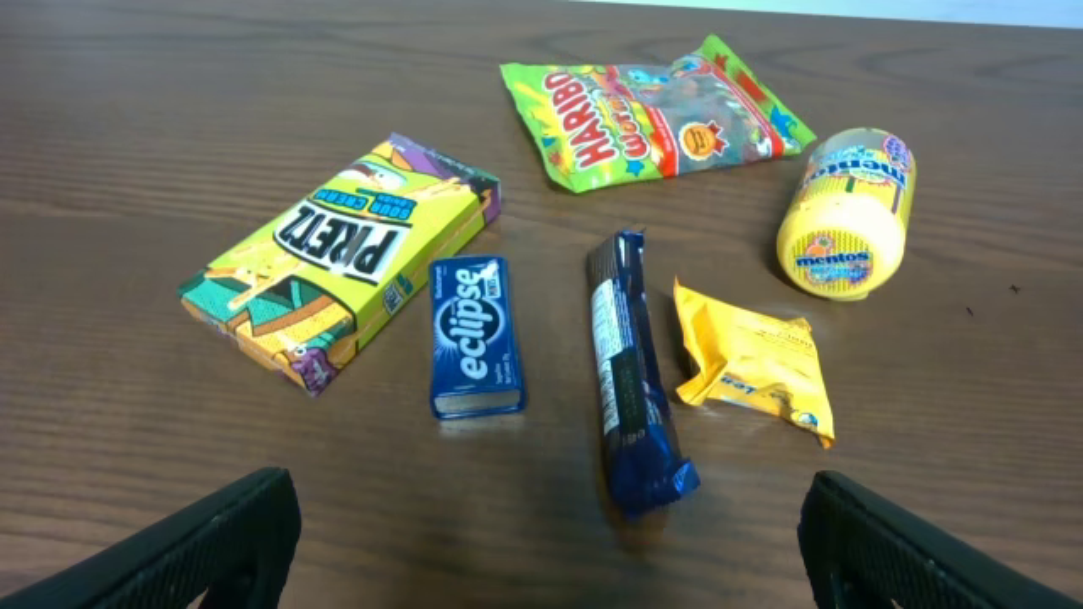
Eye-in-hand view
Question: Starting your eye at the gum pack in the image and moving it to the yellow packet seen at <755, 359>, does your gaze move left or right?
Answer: right

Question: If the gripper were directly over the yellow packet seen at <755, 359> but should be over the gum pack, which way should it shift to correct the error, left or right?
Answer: left

